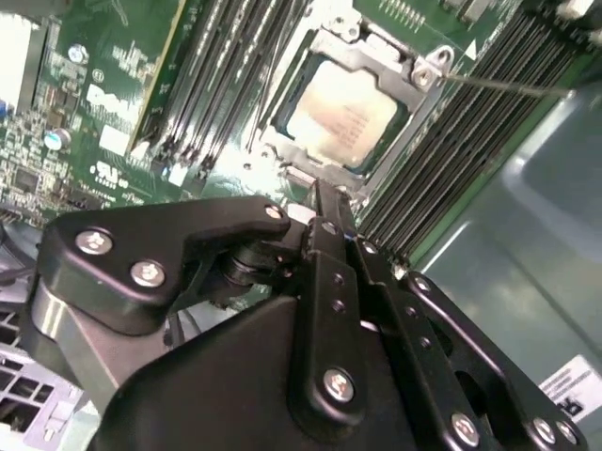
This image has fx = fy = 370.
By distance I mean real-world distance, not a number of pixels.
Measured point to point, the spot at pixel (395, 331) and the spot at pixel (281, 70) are 0.136m apart.
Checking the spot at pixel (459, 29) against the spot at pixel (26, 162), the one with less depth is the spot at pixel (459, 29).
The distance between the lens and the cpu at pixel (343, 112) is 0.180m.
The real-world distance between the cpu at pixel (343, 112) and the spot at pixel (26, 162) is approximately 0.170m.
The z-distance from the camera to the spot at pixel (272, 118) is 0.186m.
